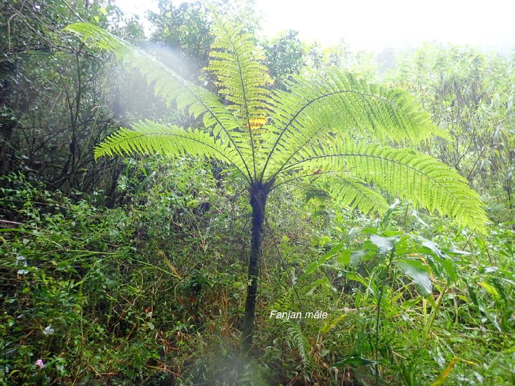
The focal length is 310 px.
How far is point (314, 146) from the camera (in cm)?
311.4
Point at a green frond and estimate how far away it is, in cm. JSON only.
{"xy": [398, 176], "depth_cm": 275.6}
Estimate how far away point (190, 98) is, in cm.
298.1
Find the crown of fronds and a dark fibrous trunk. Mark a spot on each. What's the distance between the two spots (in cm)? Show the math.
Crown of fronds: at (296, 129), depth ≈ 305.2 cm
Dark fibrous trunk: at (255, 257), depth ≈ 280.4 cm
Offset across the image ≈ 125.6 cm
Depth offset = 305.2 − 280.4 = 24.8 cm
Straight-line distance = √(offset across the image² + depth offset²) = √(125.6² + 24.8²) = 128.0 cm
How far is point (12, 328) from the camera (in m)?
2.407
